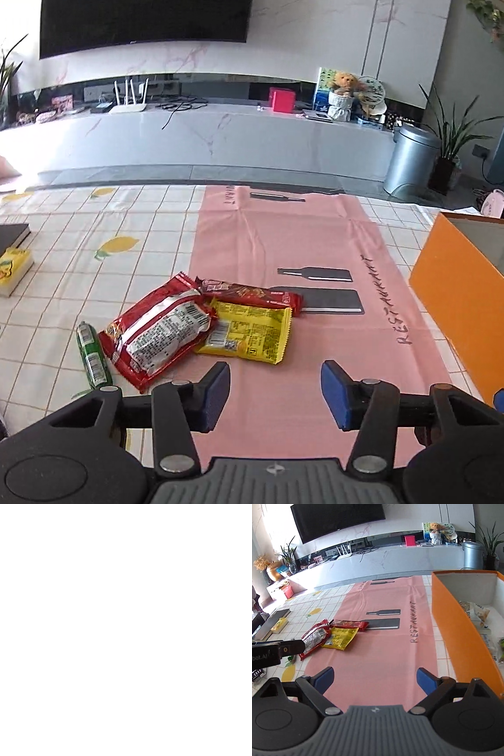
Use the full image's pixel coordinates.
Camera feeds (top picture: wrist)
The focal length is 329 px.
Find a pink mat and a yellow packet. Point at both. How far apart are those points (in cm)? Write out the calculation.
Pink mat: at (318, 278), depth ≈ 41.7 cm
Yellow packet: at (249, 333), depth ≈ 31.3 cm
Offset across the image ≈ 9.7 cm
Depth offset = 41.7 − 31.3 = 10.4 cm
Total distance = √(offset across the image² + depth offset²) = √(9.7² + 10.4²) = 14.2 cm
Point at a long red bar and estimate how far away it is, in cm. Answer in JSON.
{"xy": [252, 294], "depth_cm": 35.6}
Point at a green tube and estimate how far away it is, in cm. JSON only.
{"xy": [92, 356], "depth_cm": 26.0}
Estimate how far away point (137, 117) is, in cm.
140.5
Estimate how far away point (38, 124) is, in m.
1.297
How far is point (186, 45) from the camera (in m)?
1.374
